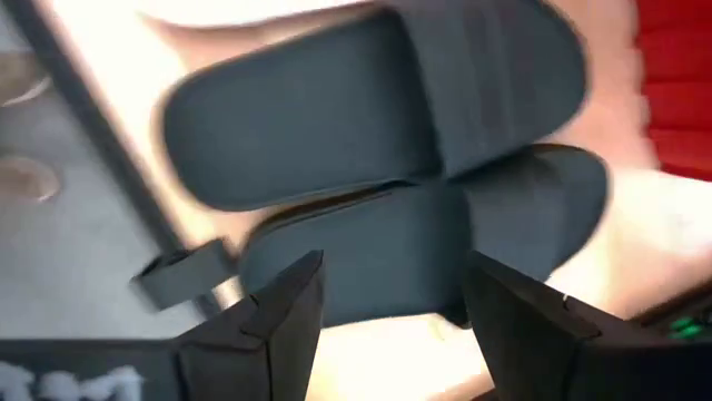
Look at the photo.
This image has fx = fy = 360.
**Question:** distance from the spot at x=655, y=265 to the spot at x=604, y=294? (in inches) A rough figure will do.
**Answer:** 2 in

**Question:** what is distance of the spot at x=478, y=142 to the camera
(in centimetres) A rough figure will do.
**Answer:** 20 cm

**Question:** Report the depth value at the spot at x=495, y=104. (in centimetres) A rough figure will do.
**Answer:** 19 cm

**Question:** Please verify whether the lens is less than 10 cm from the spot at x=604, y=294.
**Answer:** no

